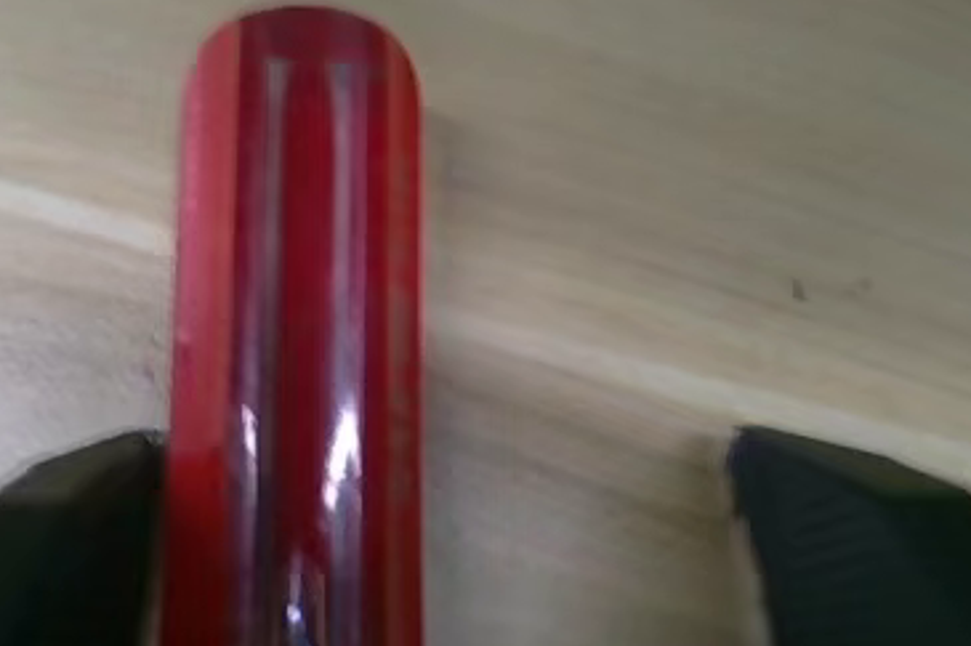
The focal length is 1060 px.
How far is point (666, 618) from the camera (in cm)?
10.3
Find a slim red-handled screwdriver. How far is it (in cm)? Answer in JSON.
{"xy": [291, 498], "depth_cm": 8.7}
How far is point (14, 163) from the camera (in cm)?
10.9
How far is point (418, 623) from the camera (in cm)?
9.1
